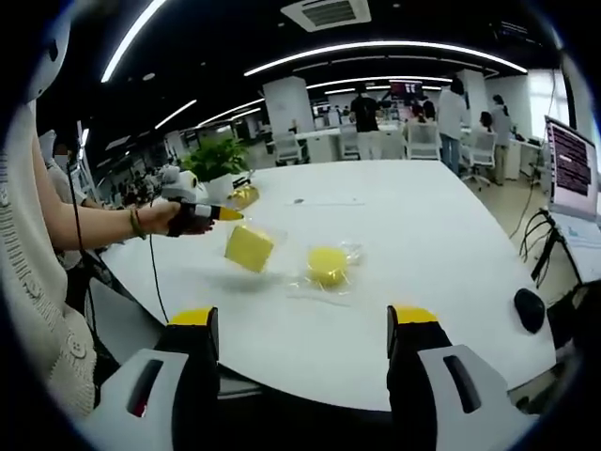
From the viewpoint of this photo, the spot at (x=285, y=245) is 52.3 cm away.
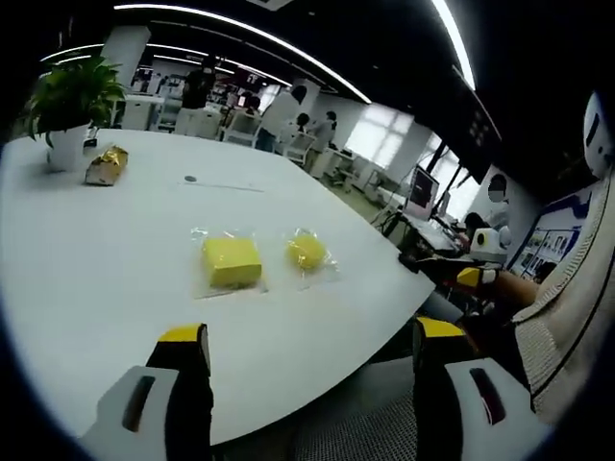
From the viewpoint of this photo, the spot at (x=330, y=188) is 434.6 cm away.
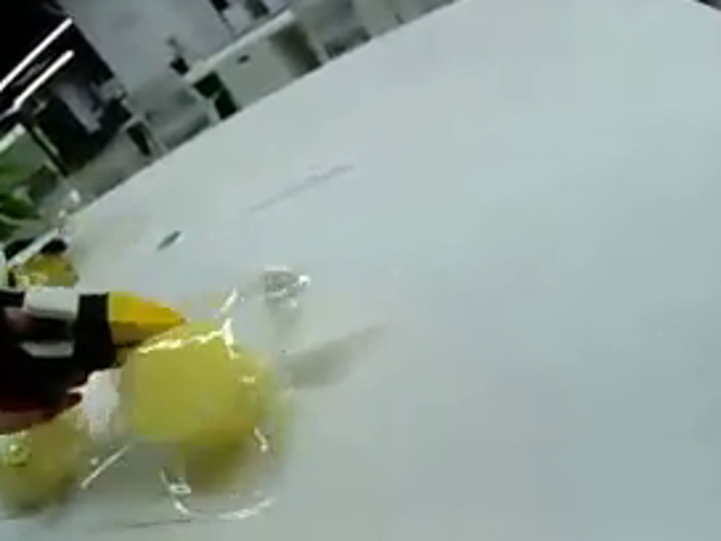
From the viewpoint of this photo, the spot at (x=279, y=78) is 320.2 cm away.
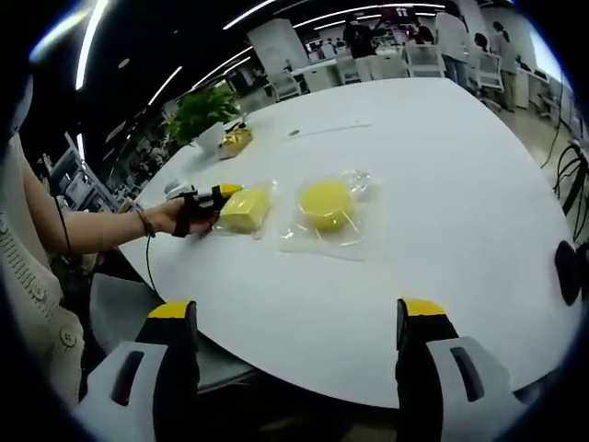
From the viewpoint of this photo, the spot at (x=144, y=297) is 34.6 cm away.
